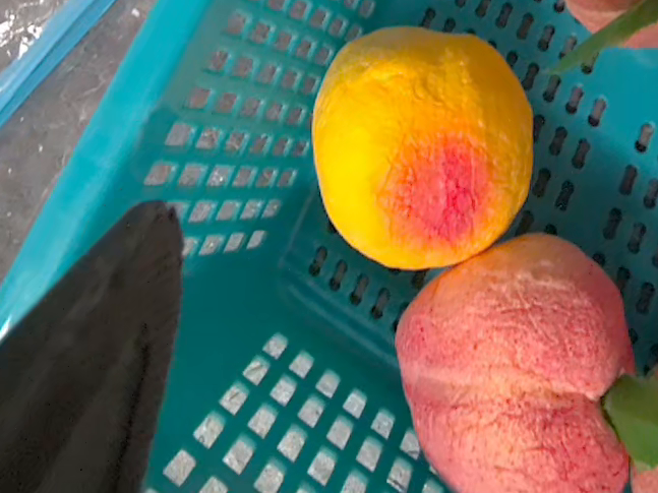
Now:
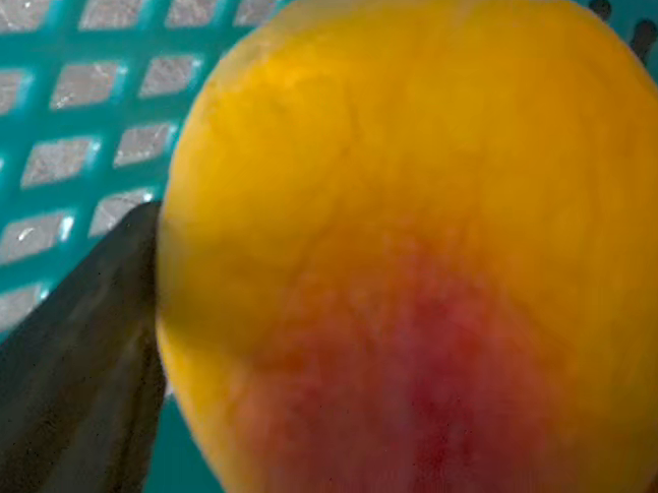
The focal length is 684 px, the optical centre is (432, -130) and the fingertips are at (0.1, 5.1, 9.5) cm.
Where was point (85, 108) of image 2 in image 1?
[247, 73]
